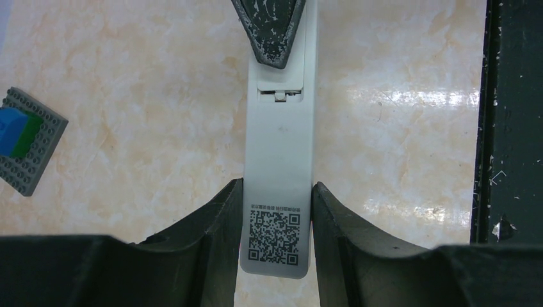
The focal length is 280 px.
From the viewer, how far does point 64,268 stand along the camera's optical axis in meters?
0.032

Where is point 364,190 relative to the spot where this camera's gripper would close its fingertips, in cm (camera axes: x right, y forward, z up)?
(9.3, 14.2, -1.9)

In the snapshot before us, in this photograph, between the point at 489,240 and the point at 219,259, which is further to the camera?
the point at 489,240

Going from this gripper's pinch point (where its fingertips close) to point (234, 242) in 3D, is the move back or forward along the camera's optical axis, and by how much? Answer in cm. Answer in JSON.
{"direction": "back", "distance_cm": 4.1}

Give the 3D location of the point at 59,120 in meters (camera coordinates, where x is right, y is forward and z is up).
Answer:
(-0.317, 0.401, 0.048)

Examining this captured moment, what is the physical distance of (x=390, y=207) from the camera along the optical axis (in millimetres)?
283

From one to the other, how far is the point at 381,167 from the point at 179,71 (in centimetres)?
28.0

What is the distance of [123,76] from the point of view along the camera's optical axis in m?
0.390

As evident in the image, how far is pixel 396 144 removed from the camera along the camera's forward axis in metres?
0.288

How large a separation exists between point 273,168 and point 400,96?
8.45 inches

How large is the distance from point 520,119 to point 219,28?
346 mm

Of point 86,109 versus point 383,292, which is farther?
point 86,109

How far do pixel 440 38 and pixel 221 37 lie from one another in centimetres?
25.4

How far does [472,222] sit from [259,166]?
24.0 cm

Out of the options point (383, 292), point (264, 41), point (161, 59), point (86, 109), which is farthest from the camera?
point (86, 109)

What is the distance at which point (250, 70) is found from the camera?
0.142 m

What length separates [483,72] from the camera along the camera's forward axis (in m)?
0.274

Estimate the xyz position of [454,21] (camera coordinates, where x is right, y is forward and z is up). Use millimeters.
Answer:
(186, 286, 138)

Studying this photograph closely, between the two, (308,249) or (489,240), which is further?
(489,240)

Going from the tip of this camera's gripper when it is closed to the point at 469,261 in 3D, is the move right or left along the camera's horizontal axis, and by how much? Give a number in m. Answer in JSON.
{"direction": "right", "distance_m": 0.022}

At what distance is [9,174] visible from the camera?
41.4 cm

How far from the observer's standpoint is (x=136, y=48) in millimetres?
390

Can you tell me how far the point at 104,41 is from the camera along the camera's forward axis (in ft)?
1.335

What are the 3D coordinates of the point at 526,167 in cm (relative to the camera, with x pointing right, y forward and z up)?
(23.3, 25.4, -1.3)

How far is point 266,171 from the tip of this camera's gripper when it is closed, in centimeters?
1.6

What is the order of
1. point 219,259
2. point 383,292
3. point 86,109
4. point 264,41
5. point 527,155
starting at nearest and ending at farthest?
point 383,292, point 219,259, point 264,41, point 527,155, point 86,109

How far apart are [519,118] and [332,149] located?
0.177 metres
